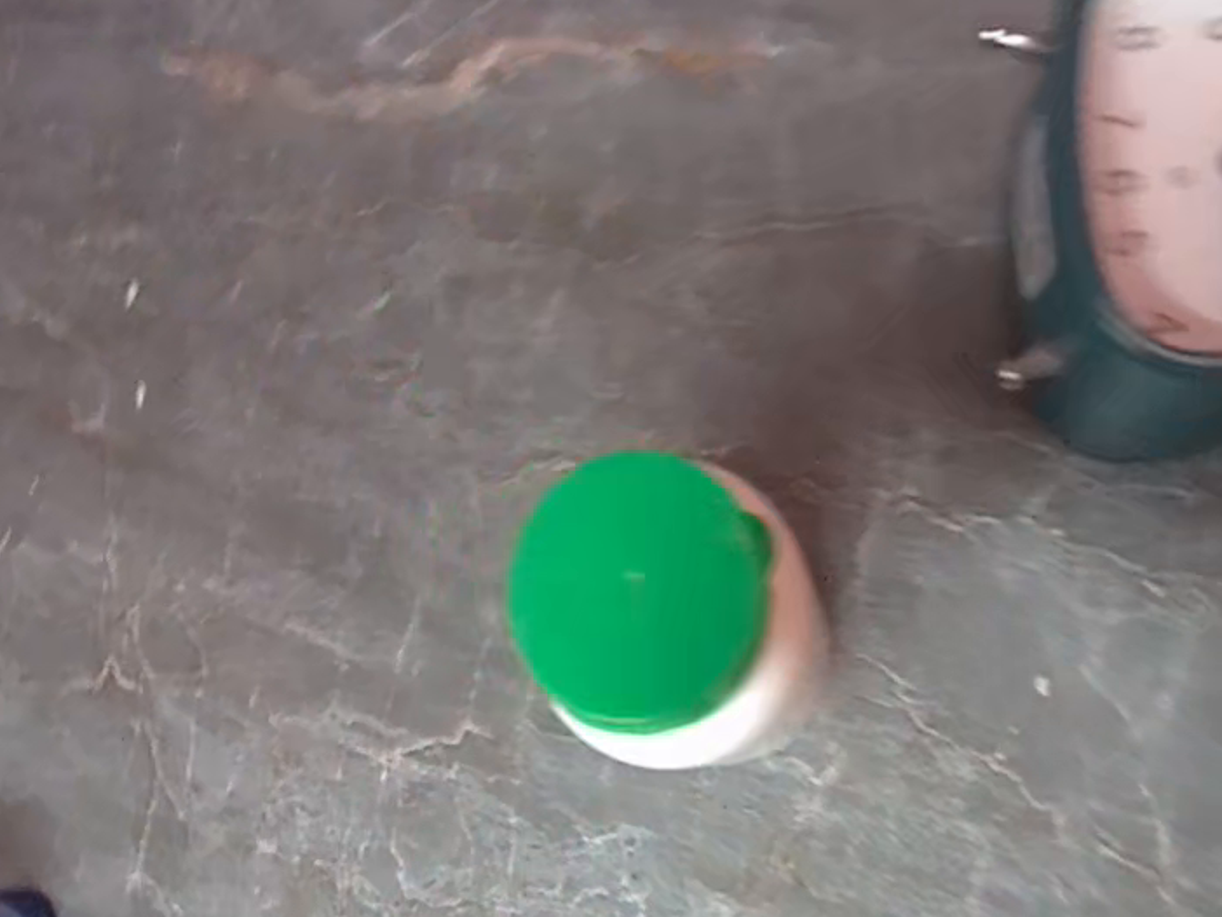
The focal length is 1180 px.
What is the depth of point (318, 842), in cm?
30.1
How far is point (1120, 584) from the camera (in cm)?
25.7
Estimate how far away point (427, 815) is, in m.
0.294
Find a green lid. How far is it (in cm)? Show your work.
Location: (642, 598)
Opposite edges: (631, 733), (648, 453)
Apparent size = √((648 - 631)² + (733 - 453)²) = 281 px
Actual size ≈ 3.9 cm
Distance from the camera = focal length · actual size / apparent size = 1180 · 3.9 / 281 = 16.4 cm
